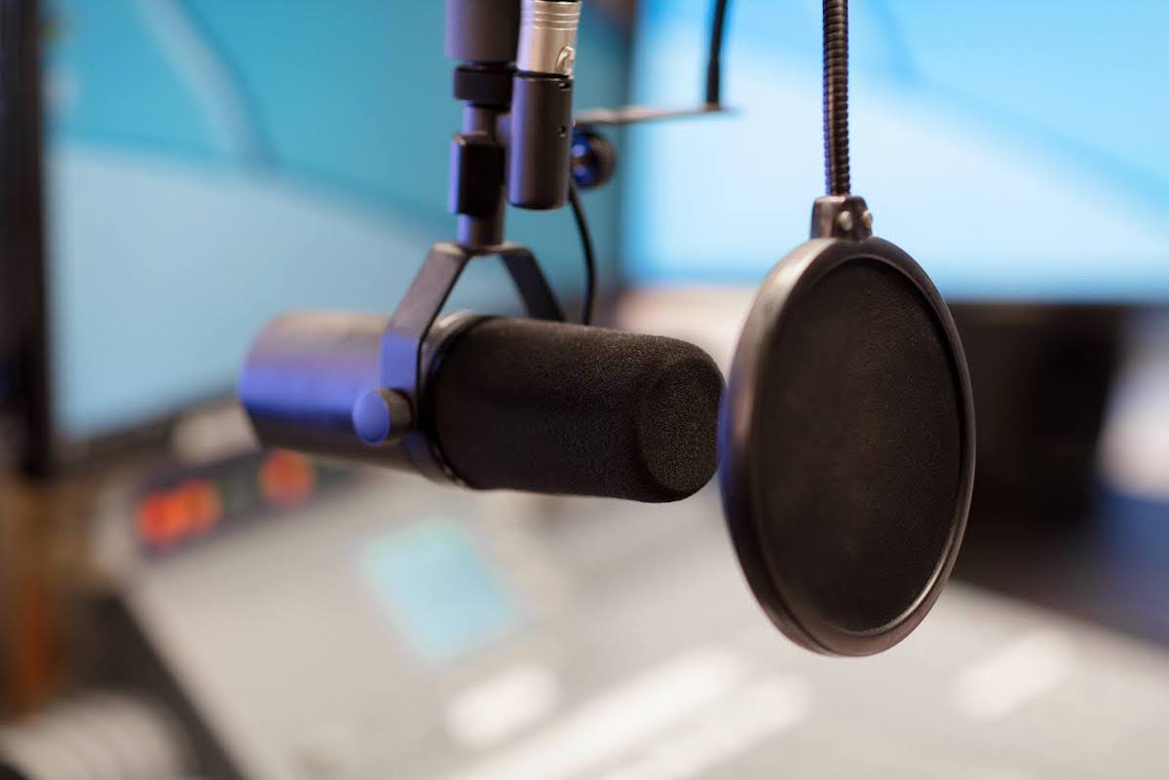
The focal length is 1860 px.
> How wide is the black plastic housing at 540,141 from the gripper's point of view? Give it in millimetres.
~23 millimetres
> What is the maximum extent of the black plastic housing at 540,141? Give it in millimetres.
~52 millimetres
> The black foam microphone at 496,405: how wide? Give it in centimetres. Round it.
~7 centimetres
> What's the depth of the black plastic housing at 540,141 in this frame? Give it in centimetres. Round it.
~71 centimetres
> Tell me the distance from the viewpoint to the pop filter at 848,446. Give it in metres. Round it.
~0.62 metres
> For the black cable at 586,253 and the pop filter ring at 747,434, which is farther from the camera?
the black cable
